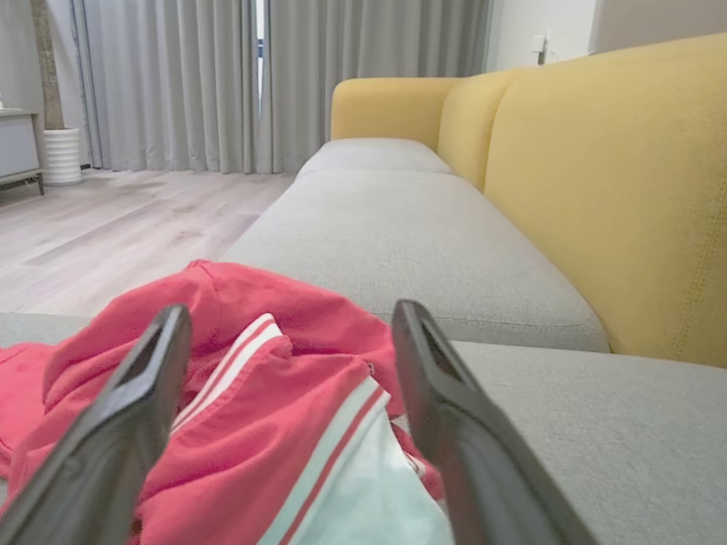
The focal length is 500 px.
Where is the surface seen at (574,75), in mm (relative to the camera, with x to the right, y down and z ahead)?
(398, -378, 1022)

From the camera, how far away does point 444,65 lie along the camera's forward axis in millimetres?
3485

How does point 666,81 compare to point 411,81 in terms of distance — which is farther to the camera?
point 411,81

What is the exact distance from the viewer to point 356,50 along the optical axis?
136.19 inches

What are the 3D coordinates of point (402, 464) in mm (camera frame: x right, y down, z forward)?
(16, 83, 219)

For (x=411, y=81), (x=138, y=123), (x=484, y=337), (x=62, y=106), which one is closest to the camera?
(x=484, y=337)

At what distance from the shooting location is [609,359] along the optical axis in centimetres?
50.0

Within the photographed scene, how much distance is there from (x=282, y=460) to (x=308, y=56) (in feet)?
12.028

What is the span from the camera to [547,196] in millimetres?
1004

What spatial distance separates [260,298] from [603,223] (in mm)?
647

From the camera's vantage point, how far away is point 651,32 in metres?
1.347

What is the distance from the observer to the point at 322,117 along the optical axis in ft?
11.797

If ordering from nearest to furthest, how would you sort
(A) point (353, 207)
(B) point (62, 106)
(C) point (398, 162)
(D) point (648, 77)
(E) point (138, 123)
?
(D) point (648, 77), (A) point (353, 207), (C) point (398, 162), (B) point (62, 106), (E) point (138, 123)

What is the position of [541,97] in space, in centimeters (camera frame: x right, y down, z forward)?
(38.1, -38.1, 115.1)

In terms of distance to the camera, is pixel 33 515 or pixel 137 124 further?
pixel 137 124

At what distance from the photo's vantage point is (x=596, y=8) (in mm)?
1667

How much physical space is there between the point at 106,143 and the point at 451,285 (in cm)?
379.6

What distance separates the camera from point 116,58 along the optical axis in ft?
11.373

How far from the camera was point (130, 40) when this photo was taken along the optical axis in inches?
135.15

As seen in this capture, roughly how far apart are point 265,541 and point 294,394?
0.187 feet

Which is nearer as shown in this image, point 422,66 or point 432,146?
point 432,146

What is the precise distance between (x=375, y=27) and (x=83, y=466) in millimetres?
3741

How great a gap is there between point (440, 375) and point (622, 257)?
2.267 ft
